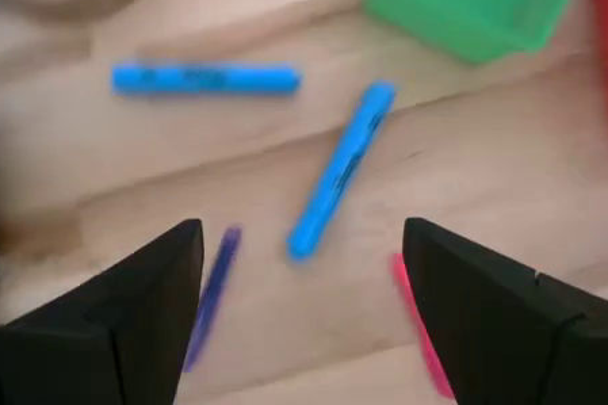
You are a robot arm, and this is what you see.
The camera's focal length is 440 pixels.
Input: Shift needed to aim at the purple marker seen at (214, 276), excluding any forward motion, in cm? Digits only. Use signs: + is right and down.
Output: -4.3, 10.3
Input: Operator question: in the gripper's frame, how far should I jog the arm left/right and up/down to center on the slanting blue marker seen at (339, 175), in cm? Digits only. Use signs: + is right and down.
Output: 3.3, 4.2
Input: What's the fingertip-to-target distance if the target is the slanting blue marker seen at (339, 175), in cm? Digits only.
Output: 16.1
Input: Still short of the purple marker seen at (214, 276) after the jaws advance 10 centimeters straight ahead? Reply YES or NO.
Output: YES
